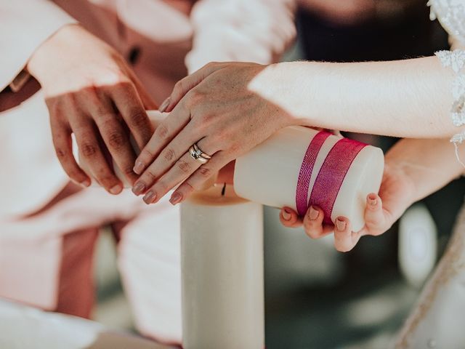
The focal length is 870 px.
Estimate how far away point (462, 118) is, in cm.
83.4
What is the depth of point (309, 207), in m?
0.835
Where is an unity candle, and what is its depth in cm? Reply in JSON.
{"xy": [311, 173], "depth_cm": 82.1}
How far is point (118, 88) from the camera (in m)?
0.898
